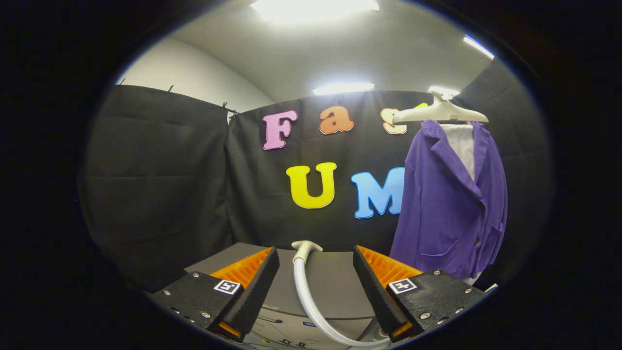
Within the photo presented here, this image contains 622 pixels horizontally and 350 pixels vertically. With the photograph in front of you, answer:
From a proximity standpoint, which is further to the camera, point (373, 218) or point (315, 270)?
point (373, 218)

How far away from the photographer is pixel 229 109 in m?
1.083

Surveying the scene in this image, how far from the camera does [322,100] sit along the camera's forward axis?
104.8 centimetres

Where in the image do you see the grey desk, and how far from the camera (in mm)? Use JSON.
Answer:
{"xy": [335, 277], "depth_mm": 332}

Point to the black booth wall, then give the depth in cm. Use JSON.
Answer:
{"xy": [194, 184], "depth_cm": 75.9}

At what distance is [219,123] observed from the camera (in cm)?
97.9

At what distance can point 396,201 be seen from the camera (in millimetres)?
878

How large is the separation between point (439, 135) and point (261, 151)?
3.328 ft

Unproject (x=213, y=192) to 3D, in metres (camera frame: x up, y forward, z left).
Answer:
(-0.081, 0.880, 0.663)

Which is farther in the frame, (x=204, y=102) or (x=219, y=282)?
(x=204, y=102)

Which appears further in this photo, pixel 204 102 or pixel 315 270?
pixel 204 102

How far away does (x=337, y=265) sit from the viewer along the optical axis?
393 mm

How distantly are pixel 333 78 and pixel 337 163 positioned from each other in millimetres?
2374

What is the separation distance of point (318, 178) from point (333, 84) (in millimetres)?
2566

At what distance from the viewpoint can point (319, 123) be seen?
1035mm

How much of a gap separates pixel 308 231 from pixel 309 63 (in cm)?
259.5

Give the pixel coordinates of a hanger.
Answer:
(440,114)

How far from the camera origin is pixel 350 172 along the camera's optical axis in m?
0.963

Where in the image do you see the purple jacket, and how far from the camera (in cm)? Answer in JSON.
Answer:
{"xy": [449, 203], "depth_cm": 29.2}

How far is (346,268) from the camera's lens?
371mm

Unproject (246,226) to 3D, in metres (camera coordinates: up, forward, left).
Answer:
(-0.354, 0.976, 0.469)
